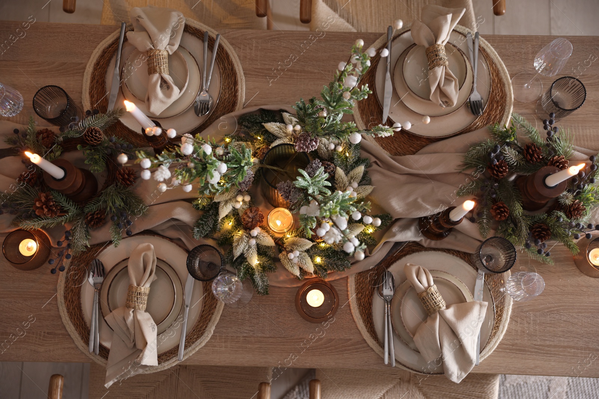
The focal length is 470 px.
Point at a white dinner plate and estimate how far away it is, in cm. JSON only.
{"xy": [163, 254], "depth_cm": 110.4}
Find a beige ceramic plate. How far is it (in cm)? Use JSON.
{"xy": [438, 265], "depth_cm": 110.1}
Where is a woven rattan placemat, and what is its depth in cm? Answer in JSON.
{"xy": [81, 328], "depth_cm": 108.3}
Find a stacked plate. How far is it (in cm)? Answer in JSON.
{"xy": [414, 310], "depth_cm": 107.0}
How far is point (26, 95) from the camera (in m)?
1.15
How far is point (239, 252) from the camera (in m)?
1.02
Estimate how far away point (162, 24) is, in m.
1.12
